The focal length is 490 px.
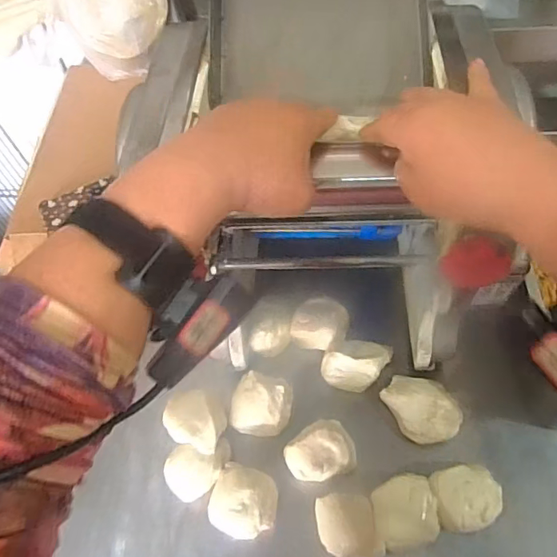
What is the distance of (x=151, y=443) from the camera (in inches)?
23.72

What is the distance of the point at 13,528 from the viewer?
223 millimetres

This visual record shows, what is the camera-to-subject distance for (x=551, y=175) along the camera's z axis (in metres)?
0.230

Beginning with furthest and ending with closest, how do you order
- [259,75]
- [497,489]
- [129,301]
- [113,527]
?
[113,527]
[497,489]
[259,75]
[129,301]

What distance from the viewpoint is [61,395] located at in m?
0.226

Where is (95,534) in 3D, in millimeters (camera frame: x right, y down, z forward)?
(-193, 264, 567)

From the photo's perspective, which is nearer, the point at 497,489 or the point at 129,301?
the point at 129,301

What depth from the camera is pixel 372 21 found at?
1.349 feet

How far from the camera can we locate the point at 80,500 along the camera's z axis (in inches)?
22.73

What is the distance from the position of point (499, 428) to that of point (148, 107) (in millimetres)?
505

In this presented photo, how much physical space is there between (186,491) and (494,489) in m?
0.311

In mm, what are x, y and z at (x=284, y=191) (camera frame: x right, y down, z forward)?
(4, -56, 294)

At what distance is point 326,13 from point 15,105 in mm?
738

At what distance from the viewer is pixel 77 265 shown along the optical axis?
23.6 centimetres

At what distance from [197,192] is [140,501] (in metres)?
0.439

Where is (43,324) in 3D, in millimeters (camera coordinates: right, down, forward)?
(-104, 18, 227)

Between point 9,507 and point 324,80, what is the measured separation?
36.6 cm

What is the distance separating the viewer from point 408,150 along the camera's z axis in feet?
0.927

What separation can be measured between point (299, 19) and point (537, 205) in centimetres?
29.7

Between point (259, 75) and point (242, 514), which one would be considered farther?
point (242, 514)

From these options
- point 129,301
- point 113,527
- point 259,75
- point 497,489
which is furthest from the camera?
point 113,527

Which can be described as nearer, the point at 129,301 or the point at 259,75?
the point at 129,301

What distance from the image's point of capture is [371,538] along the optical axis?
1.628ft
